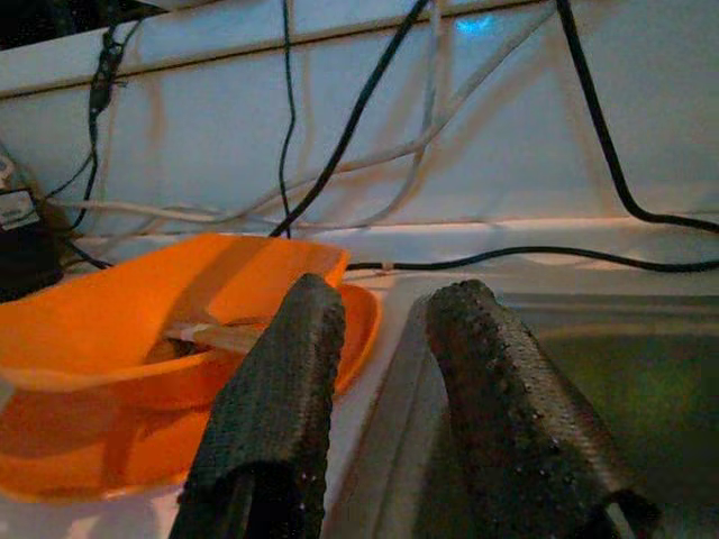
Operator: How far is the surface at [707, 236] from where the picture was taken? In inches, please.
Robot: I'd say 12.6 inches.
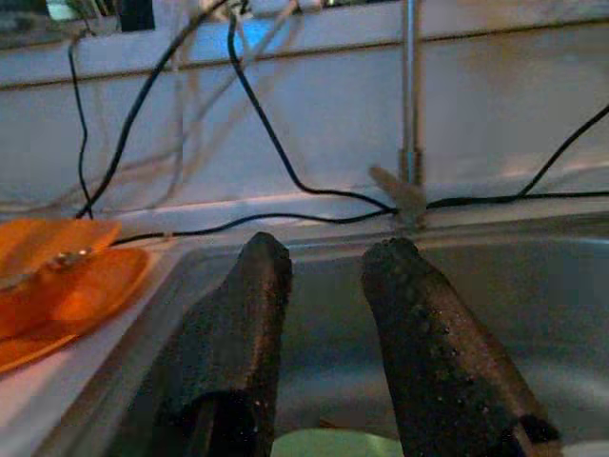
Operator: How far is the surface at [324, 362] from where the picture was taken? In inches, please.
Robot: I'd say 16.8 inches.
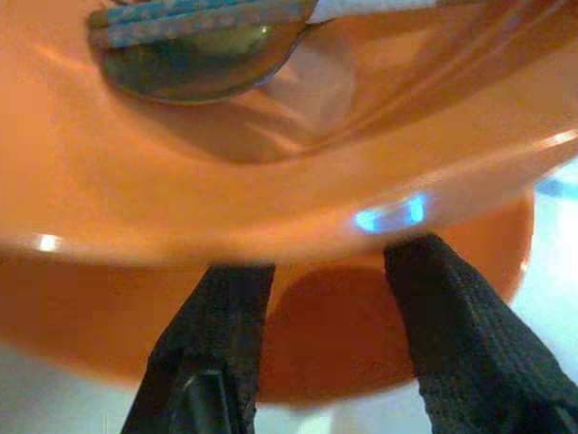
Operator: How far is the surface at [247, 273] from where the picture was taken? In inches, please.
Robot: I'd say 3.1 inches.
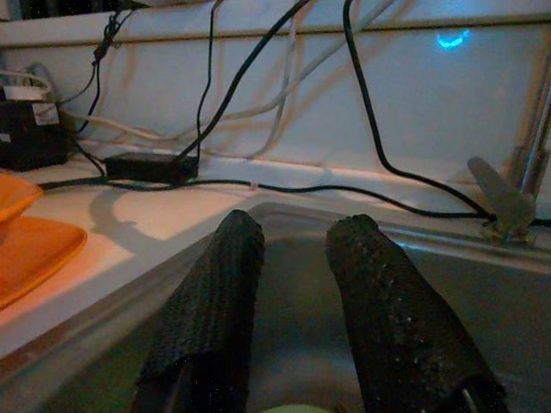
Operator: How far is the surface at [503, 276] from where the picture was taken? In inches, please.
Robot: I'd say 12.0 inches.
